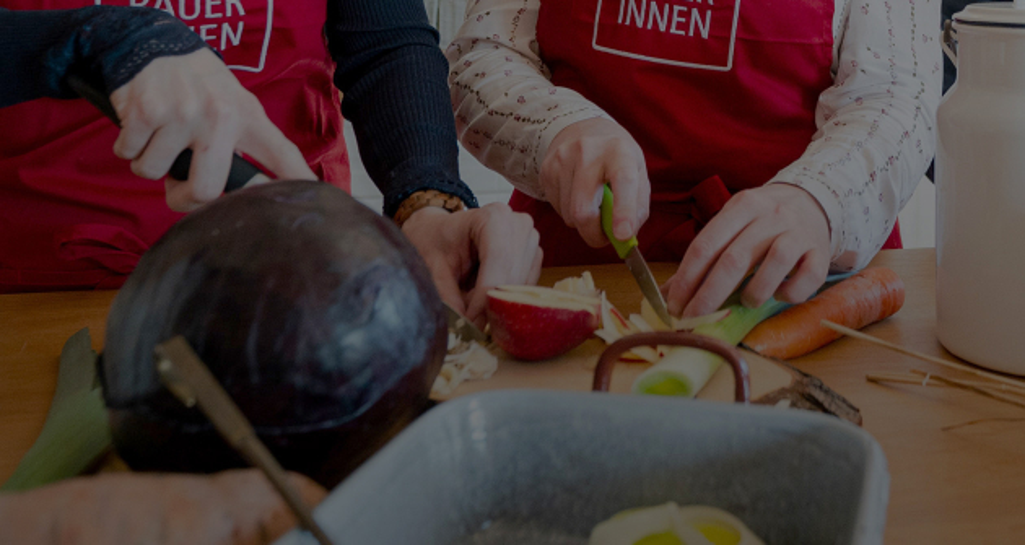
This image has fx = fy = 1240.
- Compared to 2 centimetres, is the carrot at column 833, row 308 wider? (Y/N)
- Y
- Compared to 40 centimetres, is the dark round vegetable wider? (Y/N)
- N
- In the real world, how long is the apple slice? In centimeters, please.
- ~7.6 centimetres
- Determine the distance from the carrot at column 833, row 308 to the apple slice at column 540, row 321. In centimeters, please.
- ~24.3 centimetres
